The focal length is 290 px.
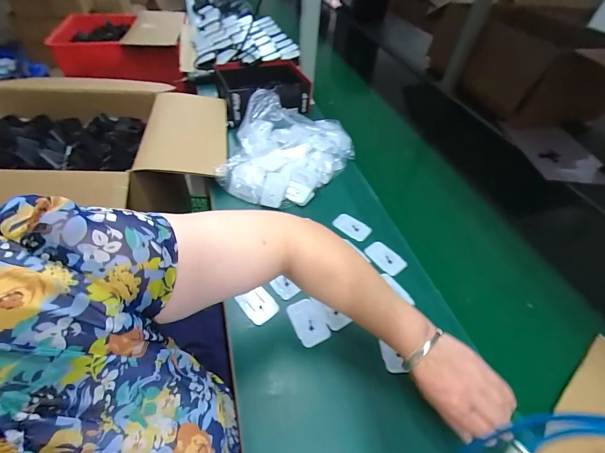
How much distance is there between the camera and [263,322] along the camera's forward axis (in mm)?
442

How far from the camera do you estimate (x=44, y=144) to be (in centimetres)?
68.7

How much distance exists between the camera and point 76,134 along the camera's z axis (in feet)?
2.290

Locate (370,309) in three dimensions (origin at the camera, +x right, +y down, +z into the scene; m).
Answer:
(0.076, 0.093, 0.327)

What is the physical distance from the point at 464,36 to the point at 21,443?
1228 mm

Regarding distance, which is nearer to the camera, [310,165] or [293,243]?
[293,243]

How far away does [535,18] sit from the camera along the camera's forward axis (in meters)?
1.170

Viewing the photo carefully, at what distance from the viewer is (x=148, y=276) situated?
207mm

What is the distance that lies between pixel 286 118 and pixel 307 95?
0.208m

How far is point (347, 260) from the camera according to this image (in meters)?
0.315

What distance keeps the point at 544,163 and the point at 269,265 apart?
35.15 inches

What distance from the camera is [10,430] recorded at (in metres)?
0.143

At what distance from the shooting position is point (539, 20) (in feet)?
3.869

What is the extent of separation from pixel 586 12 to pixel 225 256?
225.7cm

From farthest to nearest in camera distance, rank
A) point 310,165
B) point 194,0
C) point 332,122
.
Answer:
point 194,0 → point 332,122 → point 310,165

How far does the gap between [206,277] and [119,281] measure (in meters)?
0.069

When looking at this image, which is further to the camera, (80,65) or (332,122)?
(80,65)

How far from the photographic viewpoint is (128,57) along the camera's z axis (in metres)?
1.171

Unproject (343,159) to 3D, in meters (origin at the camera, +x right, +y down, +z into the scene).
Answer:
(0.100, -0.164, 0.715)

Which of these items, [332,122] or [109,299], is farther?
[332,122]

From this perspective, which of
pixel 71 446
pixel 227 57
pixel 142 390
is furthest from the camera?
pixel 227 57

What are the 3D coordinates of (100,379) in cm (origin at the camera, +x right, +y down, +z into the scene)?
(-13.0, 9.9, 18.7)

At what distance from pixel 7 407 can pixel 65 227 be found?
0.095 meters
